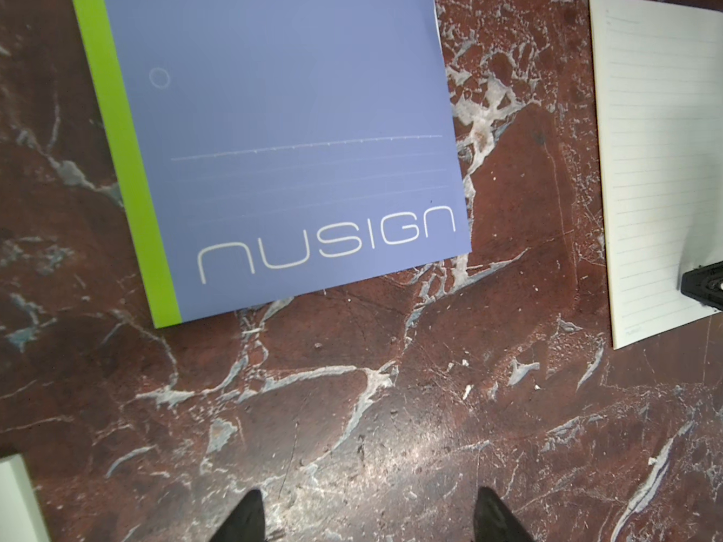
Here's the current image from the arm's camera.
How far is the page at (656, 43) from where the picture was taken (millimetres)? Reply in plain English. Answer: Estimated at 247 mm.
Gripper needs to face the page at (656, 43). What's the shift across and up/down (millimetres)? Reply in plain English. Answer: That's 197 mm to the right and 121 mm up.
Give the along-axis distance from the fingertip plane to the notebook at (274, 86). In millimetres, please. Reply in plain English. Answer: Approx. 112 mm.
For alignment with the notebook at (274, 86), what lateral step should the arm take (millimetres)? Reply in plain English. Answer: Best guess: 40 mm to the left.
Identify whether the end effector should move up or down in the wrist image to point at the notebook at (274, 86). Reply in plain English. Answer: Direction: up.
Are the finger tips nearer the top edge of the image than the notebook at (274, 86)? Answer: No.
